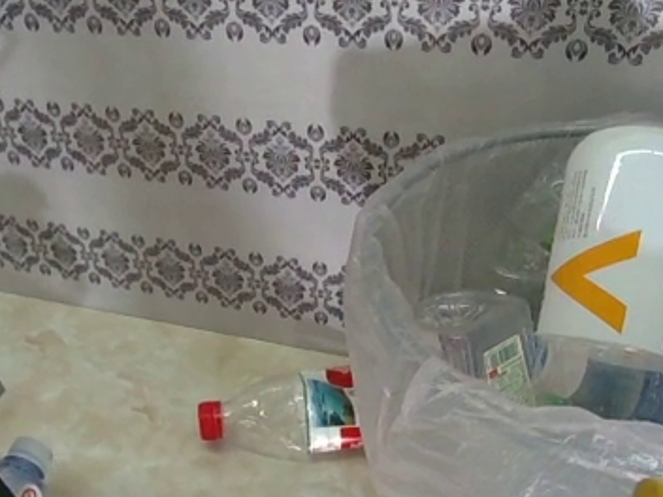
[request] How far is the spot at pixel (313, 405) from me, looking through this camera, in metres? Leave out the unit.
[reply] 0.602
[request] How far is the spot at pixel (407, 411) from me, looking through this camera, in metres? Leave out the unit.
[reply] 0.310
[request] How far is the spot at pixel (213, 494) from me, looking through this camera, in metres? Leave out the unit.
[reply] 0.583
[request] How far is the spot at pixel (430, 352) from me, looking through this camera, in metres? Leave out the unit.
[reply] 0.310
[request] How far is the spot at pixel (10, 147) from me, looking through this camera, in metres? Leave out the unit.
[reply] 0.669
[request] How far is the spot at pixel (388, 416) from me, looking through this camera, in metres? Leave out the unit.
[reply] 0.330
